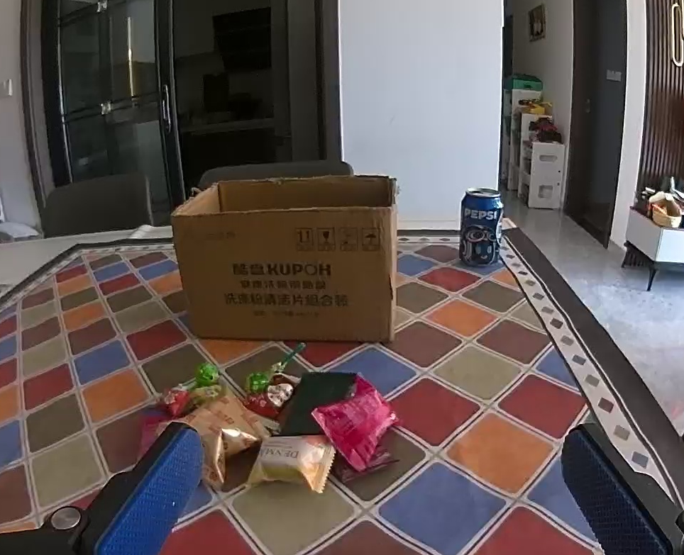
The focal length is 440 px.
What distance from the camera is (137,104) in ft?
5.539

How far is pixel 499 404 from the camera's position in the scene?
356 mm

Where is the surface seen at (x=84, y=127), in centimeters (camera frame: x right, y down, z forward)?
(-124.1, -71.7, 174.6)

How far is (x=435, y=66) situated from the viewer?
1.420 meters

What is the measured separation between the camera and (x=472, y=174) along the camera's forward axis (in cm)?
157.2

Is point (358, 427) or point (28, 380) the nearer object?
point (358, 427)

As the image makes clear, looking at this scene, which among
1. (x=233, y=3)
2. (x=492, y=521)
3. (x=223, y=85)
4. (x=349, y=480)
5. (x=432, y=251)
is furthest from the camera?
(x=223, y=85)

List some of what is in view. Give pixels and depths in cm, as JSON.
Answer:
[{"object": "box", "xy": [291, 267], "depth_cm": 43.0}, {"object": "Pepsi can", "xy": [482, 237], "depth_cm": 61.0}]

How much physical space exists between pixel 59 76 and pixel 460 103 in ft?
6.023

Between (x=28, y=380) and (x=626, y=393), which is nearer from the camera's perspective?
(x=626, y=393)

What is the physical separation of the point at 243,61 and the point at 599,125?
2930mm

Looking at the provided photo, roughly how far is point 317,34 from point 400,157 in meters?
0.593

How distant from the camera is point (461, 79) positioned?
142.8cm

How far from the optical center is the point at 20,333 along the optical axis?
51.8 centimetres

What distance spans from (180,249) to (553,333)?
41.9 cm

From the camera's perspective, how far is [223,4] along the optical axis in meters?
3.051

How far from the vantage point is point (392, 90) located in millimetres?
1468

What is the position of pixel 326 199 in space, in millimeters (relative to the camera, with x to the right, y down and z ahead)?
(-20, -97, 543)
